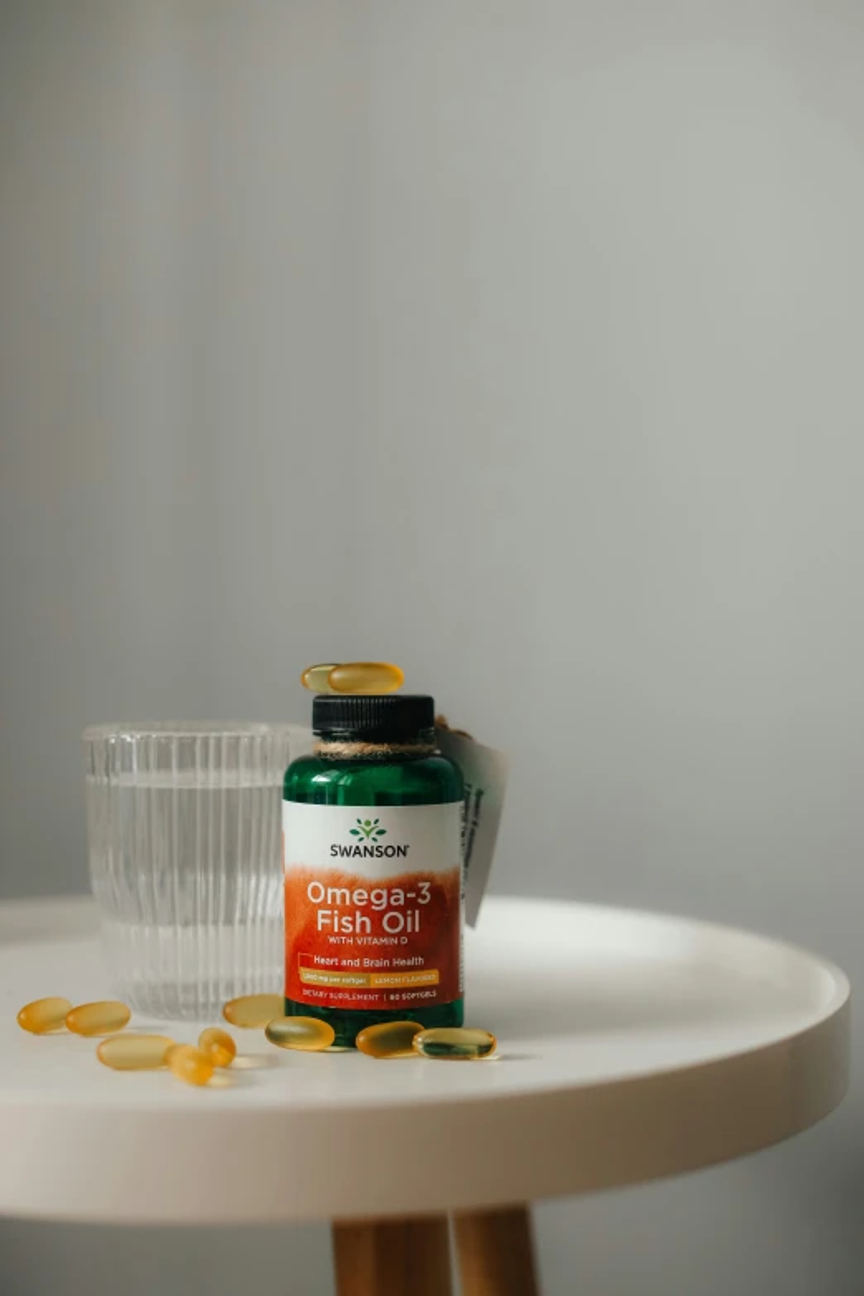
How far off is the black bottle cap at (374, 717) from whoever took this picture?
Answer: Its depth is about 66.9cm.
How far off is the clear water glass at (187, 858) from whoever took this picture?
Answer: Its depth is about 73.0cm.
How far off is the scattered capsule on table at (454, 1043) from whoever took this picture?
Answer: Its depth is about 65.1cm.
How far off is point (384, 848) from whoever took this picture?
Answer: Its depth is about 66.4cm.
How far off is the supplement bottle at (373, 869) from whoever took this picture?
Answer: Its depth is about 66.4cm.
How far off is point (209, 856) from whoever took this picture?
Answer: Its depth is about 73.0cm.
